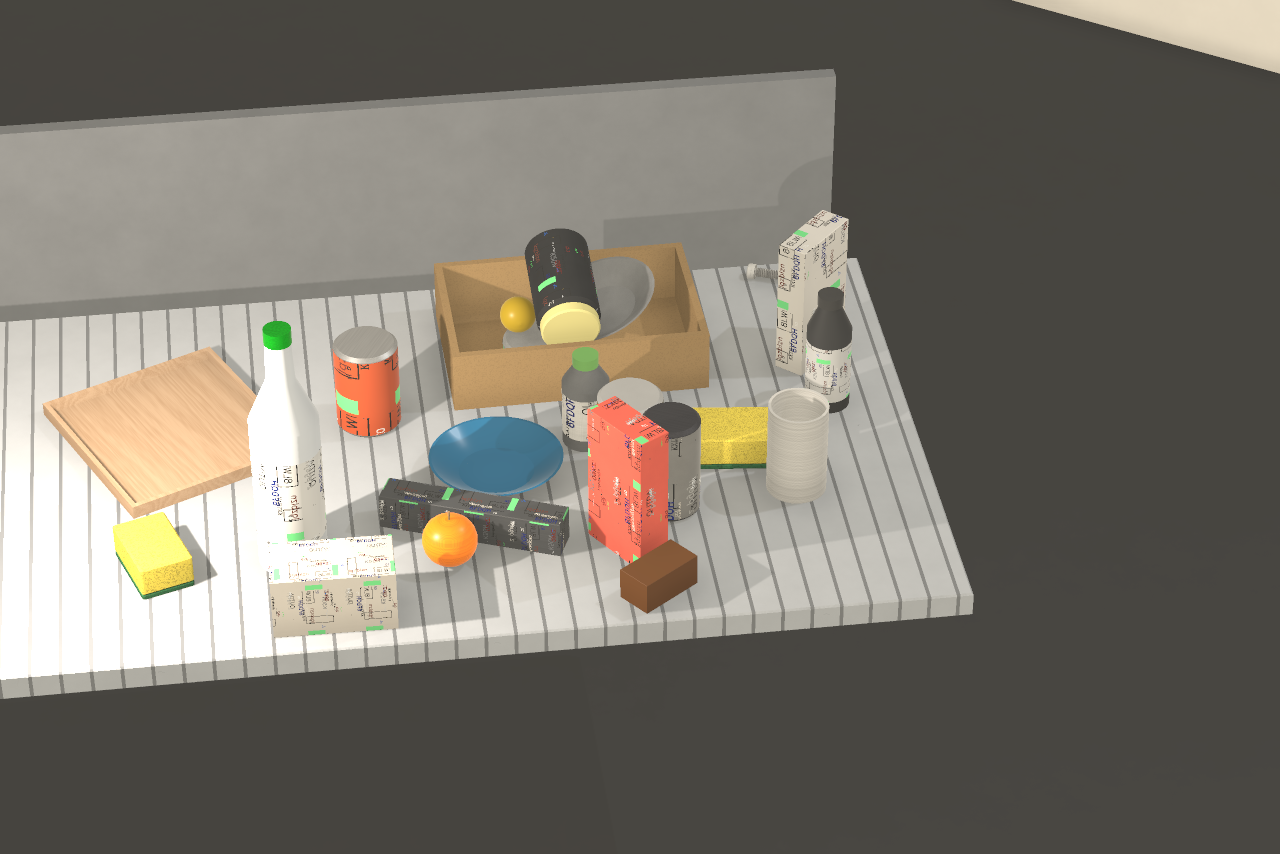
### How far is the box located at x=627, y=479 from me, looking through this camera? Reply in plain English.
366 cm from the camera.

### How far is the mug located at x=797, y=445 from me, looking through this camera? Reply in plain English.
376 cm from the camera.

### How far is the sponge located at x=153, y=555 from me, looking through this camera? Reply in plain English.
367 cm from the camera.

